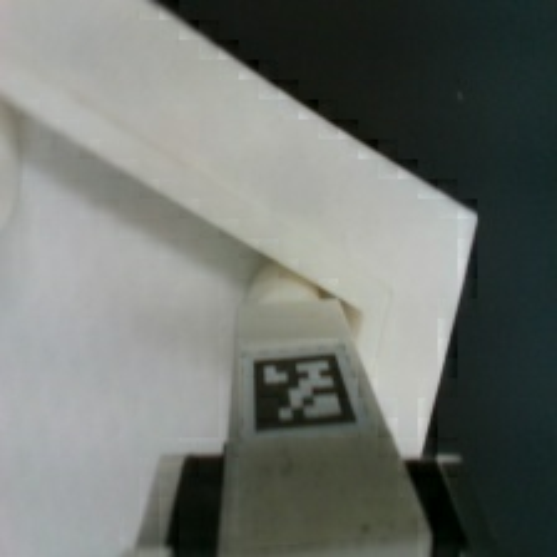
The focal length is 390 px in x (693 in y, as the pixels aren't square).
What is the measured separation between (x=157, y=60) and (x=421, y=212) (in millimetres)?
79

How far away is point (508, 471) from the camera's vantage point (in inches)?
6.30

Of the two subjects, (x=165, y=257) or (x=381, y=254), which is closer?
(x=381, y=254)

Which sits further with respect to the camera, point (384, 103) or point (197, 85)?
point (384, 103)

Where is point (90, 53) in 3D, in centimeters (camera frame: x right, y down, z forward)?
(-5.2, -3.4, 10.7)

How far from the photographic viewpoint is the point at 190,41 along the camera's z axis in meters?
0.108

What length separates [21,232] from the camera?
0.139 meters

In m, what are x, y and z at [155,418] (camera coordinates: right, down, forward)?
(-0.049, 0.031, 0.150)

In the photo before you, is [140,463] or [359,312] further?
[140,463]

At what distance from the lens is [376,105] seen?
0.459ft

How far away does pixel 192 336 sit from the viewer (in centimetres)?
14.7

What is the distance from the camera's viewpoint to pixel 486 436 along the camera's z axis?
0.517ft

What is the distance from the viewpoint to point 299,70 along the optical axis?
0.137 meters

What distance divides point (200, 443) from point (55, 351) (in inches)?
2.20

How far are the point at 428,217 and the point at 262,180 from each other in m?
0.050

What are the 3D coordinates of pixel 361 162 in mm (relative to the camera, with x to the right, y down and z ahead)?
(23, -18, 114)

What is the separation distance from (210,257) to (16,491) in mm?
92

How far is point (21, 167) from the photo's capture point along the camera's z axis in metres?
0.135

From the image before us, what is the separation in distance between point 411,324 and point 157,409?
0.094m

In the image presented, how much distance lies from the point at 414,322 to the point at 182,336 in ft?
0.269

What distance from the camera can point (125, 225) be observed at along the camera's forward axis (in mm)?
140
